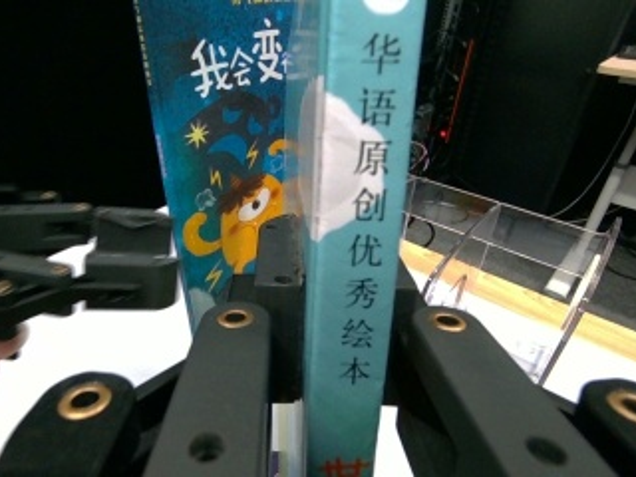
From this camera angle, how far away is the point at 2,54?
2.483 ft

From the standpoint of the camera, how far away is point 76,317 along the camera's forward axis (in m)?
0.397

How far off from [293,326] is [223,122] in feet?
0.790

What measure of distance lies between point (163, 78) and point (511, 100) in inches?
68.16

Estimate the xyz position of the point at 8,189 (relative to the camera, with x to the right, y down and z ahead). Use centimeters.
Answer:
(-15.2, -2.4, 19.9)

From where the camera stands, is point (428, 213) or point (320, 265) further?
point (428, 213)

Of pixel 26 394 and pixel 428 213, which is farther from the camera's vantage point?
pixel 428 213

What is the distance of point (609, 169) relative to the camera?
1.721m

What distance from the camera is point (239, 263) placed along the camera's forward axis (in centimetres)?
35.4

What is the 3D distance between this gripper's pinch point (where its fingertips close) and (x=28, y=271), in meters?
0.107

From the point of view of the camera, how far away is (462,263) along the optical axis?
364mm

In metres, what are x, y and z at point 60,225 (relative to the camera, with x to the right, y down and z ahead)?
(-0.126, -0.006, 0.200)

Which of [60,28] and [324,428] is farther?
[60,28]

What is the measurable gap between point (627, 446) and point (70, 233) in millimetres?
221

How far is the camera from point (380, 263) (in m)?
0.065

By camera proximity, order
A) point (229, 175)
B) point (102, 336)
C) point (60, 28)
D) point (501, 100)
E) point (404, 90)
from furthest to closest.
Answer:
point (501, 100)
point (60, 28)
point (102, 336)
point (229, 175)
point (404, 90)

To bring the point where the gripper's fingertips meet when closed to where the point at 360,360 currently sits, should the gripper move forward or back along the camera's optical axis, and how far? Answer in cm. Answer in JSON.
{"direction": "back", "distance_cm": 4.2}

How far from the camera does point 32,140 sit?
2.750 feet

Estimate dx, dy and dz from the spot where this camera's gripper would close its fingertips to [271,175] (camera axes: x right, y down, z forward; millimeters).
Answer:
(-37, -56, 231)

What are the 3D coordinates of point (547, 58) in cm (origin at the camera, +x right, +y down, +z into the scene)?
(77.3, -61.0, 152.4)

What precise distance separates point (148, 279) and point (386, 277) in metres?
0.133

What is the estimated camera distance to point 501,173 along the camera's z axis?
179.9 centimetres

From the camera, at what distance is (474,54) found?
1.847 meters

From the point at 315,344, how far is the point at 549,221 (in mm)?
346

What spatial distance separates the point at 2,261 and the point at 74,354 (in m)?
0.252

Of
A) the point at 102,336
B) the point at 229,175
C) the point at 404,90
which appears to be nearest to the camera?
the point at 404,90

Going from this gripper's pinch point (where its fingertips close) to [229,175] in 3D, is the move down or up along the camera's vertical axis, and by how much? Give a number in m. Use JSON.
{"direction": "up", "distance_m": 0.052}
